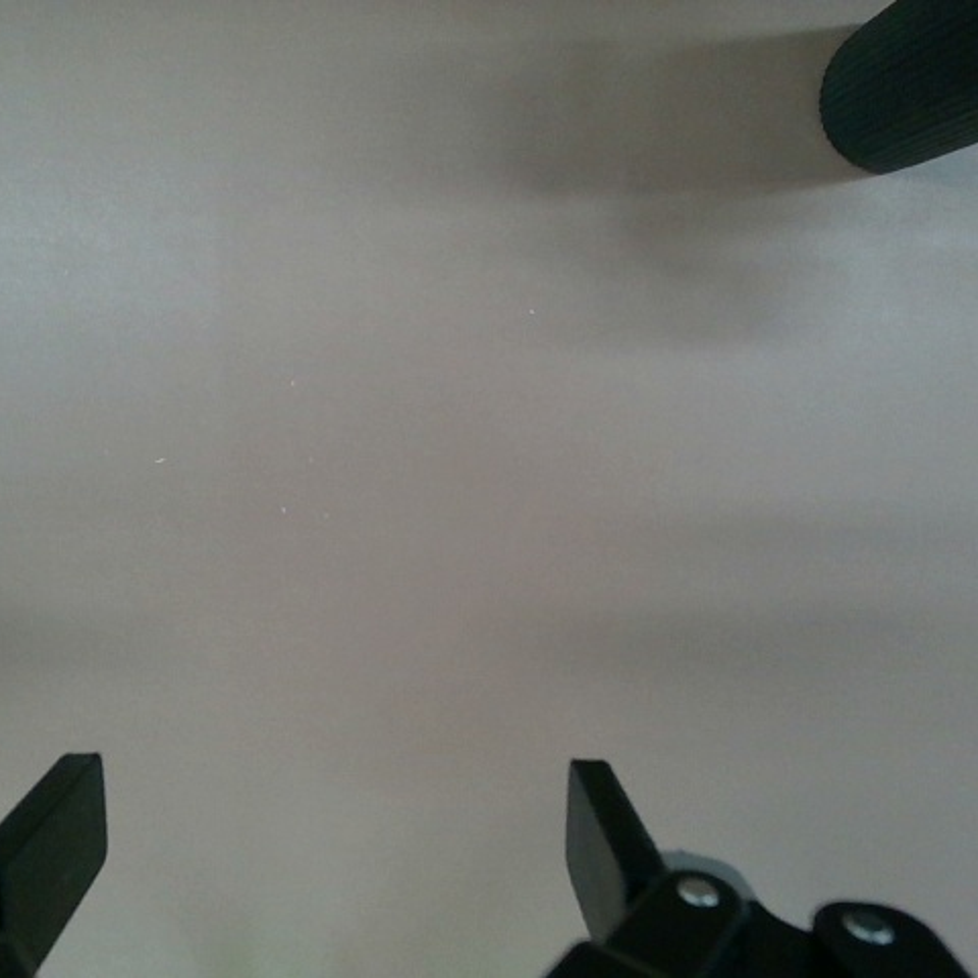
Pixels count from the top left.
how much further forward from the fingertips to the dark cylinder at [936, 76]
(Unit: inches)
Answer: 10.0
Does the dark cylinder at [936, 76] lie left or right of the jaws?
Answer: right
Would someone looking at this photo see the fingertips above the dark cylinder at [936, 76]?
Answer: no
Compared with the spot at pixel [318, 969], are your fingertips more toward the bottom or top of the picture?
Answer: top
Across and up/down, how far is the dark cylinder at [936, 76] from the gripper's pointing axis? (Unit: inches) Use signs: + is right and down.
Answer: 11.2, -9.4
